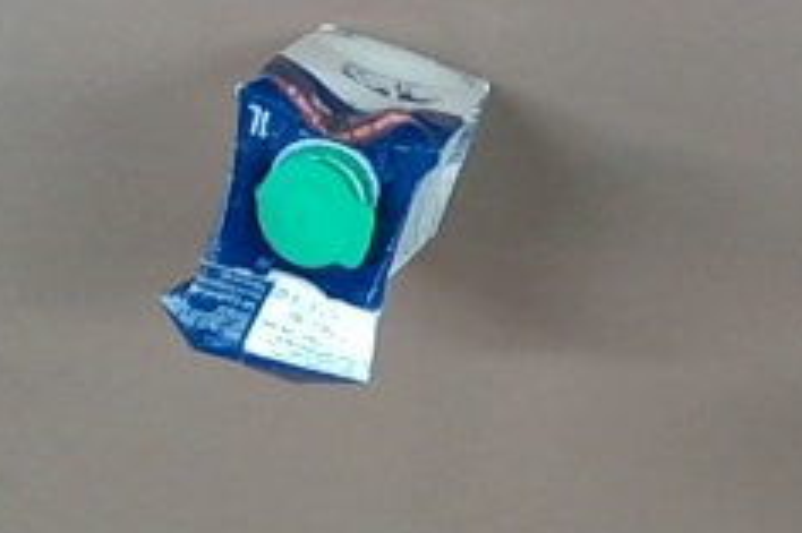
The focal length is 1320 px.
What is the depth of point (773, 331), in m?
0.558
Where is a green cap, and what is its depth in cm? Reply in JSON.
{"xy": [321, 188], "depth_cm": 35.7}
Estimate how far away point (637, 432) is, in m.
0.565
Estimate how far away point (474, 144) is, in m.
0.551
